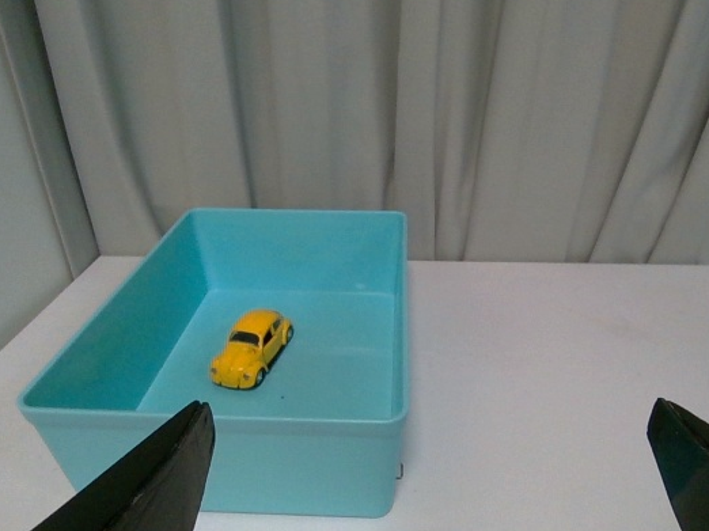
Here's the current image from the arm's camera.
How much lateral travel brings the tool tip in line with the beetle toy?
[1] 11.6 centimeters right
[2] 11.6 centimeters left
2
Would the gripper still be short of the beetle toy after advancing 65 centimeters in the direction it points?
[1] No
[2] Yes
1
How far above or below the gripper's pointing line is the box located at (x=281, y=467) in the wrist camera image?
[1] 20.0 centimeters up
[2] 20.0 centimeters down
2
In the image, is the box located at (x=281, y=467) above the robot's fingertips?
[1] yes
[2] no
2
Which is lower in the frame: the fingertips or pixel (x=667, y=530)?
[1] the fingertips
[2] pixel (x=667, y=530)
2
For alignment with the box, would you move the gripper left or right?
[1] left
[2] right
1
